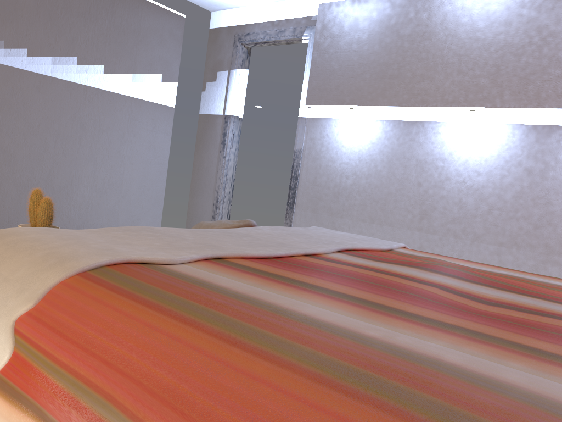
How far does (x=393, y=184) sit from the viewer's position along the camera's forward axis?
3.79 m

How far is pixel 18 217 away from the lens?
153 inches

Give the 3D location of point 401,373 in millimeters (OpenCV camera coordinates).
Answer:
(166, 224, 671)

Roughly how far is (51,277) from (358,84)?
10.3ft

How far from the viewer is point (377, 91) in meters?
3.65

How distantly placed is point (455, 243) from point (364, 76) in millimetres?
1424

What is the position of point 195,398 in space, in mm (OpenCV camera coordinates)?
(-119, 259, 674)

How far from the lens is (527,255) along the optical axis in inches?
126

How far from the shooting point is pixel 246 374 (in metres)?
0.68

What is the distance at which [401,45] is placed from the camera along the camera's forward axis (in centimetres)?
355

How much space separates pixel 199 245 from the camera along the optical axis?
1429 mm

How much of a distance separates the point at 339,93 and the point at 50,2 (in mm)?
2395

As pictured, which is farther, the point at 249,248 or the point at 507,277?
the point at 507,277

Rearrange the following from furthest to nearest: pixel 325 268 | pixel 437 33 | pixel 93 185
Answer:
pixel 93 185 → pixel 437 33 → pixel 325 268

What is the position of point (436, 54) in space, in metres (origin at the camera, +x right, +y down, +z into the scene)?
(1.08, -1.09, 3.39)

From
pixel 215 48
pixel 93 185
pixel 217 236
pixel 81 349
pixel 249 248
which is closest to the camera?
pixel 81 349

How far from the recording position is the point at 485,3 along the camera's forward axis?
3.19 metres

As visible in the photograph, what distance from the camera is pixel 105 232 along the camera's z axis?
58.5 inches

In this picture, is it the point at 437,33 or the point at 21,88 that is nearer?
the point at 437,33

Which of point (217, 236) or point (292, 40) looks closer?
point (217, 236)

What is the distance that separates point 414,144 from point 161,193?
2.58 m

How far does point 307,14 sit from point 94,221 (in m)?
2.68

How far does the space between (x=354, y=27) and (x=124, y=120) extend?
222 centimetres
